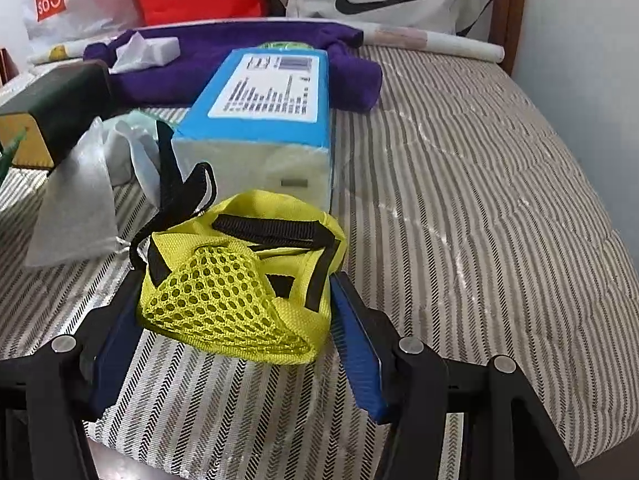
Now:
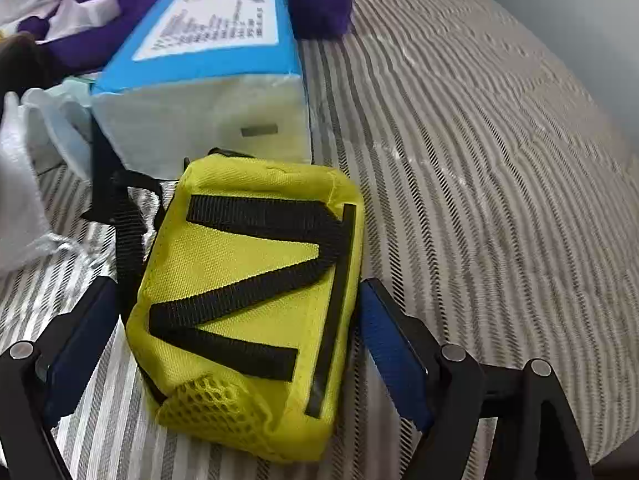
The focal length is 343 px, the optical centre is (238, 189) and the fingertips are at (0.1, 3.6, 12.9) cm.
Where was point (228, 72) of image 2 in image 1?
[279, 140]
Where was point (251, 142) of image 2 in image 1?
[287, 191]
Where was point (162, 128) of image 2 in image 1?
[224, 171]
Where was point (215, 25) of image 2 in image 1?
[271, 97]
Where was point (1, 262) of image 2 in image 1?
[67, 251]
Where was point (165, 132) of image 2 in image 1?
[226, 175]
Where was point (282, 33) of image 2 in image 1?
[321, 113]
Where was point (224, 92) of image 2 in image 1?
[273, 153]
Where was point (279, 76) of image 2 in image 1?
[314, 148]
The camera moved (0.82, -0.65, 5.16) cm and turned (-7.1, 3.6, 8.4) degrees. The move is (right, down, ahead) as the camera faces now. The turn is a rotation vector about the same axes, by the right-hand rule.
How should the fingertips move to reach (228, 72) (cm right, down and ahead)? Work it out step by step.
Same point in image 1: (279, 140)
Lens distortion: too large to triangulate
Estimated depth ≈ 12.0 cm
Right of the camera = (x − centre x) × depth ÷ focal length = (228 − 238) × 12.0 ÷ 343 = -0.3 cm
Down from the camera = (y − centre y) × depth ÷ focal length = (72 − 189) × 12.0 ÷ 343 = -4.1 cm
From the fingertips = (right, down, depth) − fingertips = (-0.3, -4.1, 12.0) − (0.1, 3.6, 12.9) = (-0.4, -7.7, -0.9) cm
Is that point where the fingertips would close? no
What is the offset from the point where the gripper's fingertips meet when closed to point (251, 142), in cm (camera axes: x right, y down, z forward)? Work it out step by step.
Same point in image 1: (287, 191)
Lens distortion: small
With the camera's turn undone = (287, 191) rotated by (7.1, -3.6, -8.4) degrees = (262, 143)
Parallax in x = 262 − 251 = 11 px
Pixels from centre = 262 − 238 = 24 px
Depth = (focal length × move right − pixels from centre × move ahead) ÷ parallax = (343 × 0.82 − 24 × 5.16) ÷ 11 = (281.26 − 123.84) ÷ 11 = 157.42 ÷ 11 = 14.3 cm
Right of the camera = (x − centre x) × depth ÷ focal length = (251 − 238) × 14.3 ÷ 343 = 0.5 cm
Down from the camera = (y − centre y) × depth ÷ focal length = (142 − 189) × 14.3 ÷ 343 = -2.0 cm
From the fingertips = (right, down, depth) − fingertips = (0.5, -2.0, 14.3) − (0.1, 3.6, 12.9) = (0.4, -5.6, 1.4) cm
Is that point where the fingertips would close? no
